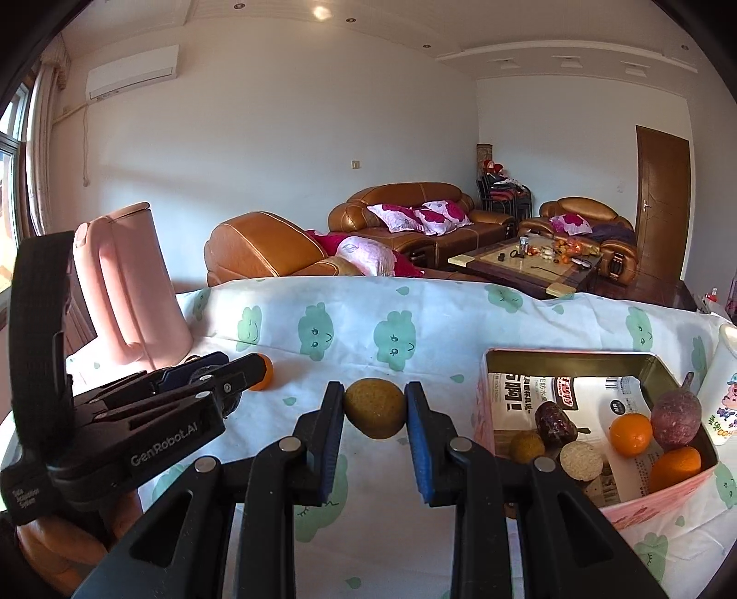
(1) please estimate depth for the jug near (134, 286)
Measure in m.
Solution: Roughly 0.240 m from the viewpoint.
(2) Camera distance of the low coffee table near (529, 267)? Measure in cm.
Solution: 144.6 cm.
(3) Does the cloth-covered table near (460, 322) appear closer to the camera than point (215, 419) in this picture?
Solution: Nope
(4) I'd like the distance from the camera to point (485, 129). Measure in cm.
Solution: Close to 351.9 cm.
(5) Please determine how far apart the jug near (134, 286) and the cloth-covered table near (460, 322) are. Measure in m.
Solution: Best guess: 0.363 m.
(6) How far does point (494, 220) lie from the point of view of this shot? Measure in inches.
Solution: 119.9 in.
